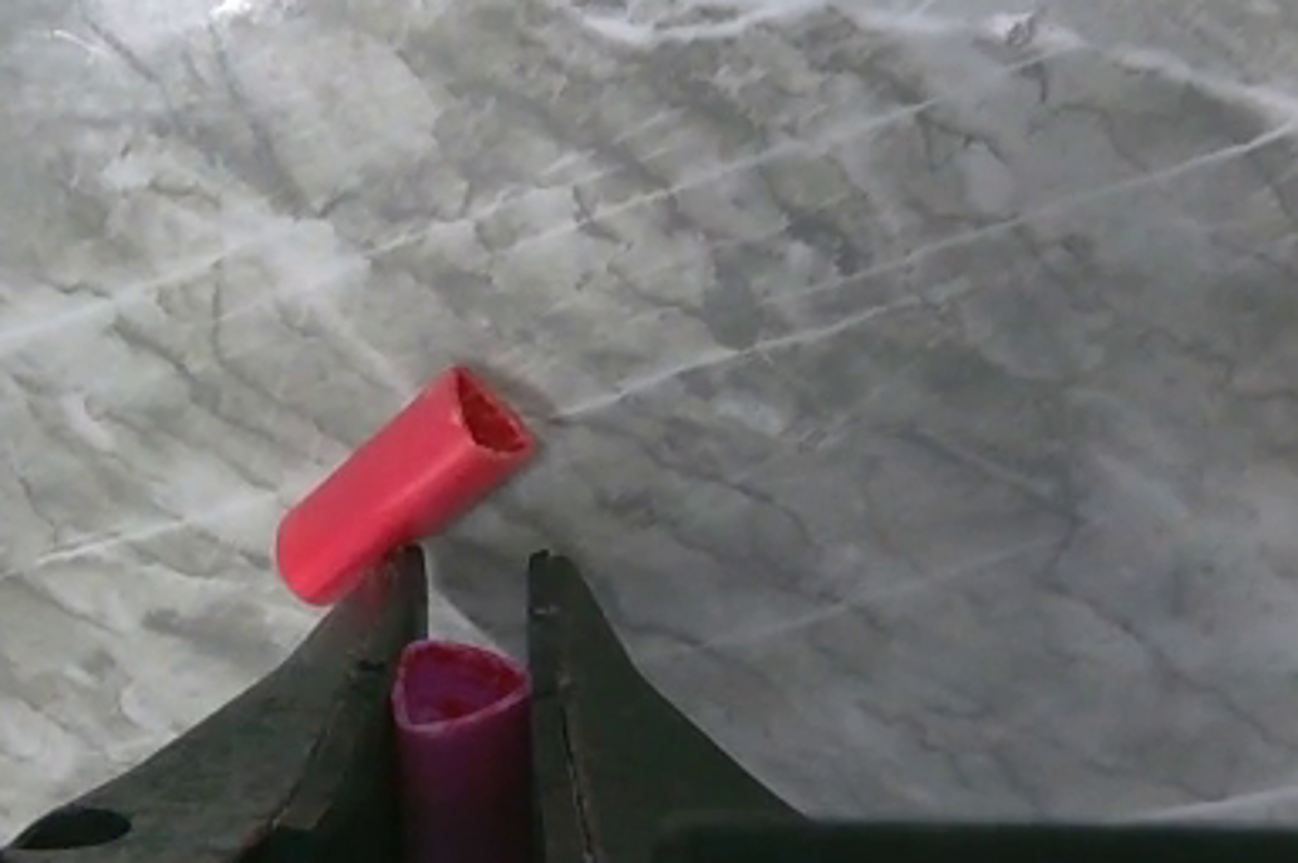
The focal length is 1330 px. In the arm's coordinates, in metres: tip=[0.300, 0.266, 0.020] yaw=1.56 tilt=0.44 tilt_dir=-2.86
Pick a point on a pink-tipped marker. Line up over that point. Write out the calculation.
Pink-tipped marker: pixel (453, 696)
Where the gripper would land: (483, 553)
Gap right in the image ≈ 0.005 m (measured in the arm's xy plane; from this camera angle, the point appears left of the landing spot)
Gap up in the image ≈ 0.012 m (measured in the arm's xy plane; from this camera angle, the point appears below the landing spot)
Image right, in the arm's axes = (cos(yaw), sin(yaw)) = (cos(1.56), sin(1.56)) = (0.011, 1.000)
Image up, in the arm's axes = (-sin(yaw), cos(yaw)) = (-1.000, 0.011)
Move = gap right · image right + gap up · image up = 0.005 · (0.011, 1.000) + 0.012 · (-1.000, 0.011) = (-0.012, 0.005) m
Goal = tip + move = (0.300, 0.266) + (-0.012, 0.005) = (0.288, 0.271) m
Distance to move = √((-0.012)² + 0.005²) = 0.013 m
Lined up already (within 0.02 m)? 0.013 < 0.02, so yes
